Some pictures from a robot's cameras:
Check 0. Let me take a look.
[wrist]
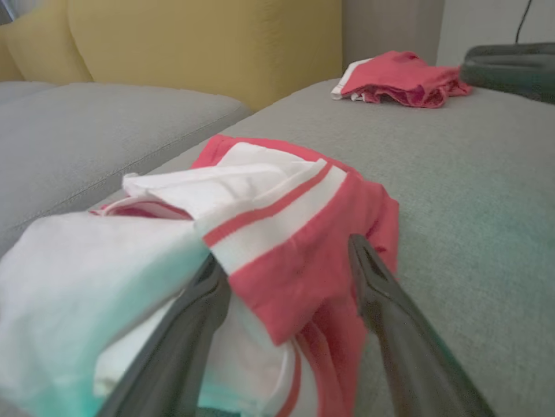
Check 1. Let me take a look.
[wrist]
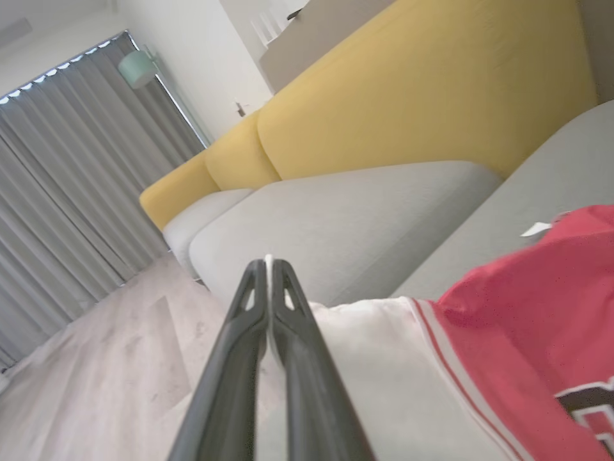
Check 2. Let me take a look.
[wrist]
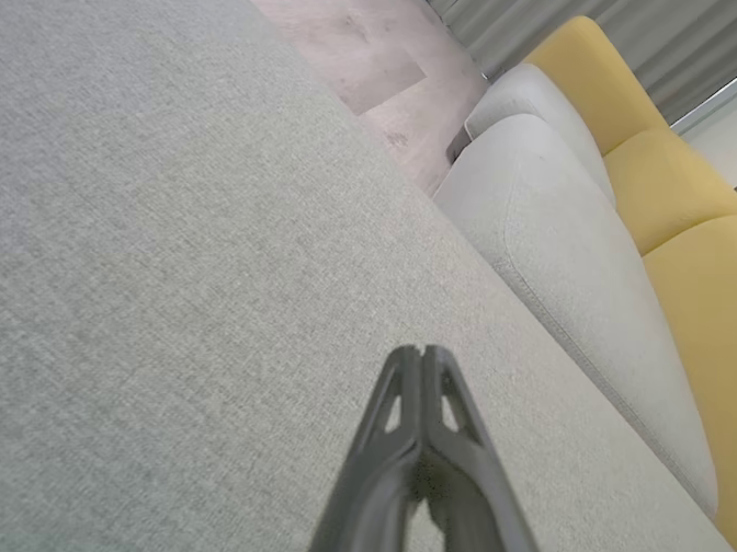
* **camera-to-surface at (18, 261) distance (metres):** 0.157
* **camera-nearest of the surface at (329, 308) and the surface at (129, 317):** surface at (129, 317)
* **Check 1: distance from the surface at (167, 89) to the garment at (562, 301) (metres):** 3.655
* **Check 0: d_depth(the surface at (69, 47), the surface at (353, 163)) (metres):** 0.984
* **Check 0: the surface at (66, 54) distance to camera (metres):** 1.290
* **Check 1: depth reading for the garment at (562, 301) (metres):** 0.226
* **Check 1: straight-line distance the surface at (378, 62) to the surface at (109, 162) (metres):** 3.054
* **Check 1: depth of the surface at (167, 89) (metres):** 3.130
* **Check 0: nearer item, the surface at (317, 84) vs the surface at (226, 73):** surface at (317, 84)
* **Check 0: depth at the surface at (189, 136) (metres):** 0.553
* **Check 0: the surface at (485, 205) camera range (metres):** 0.207
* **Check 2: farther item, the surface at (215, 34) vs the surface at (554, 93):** surface at (554, 93)
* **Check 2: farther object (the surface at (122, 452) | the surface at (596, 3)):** surface at (596, 3)
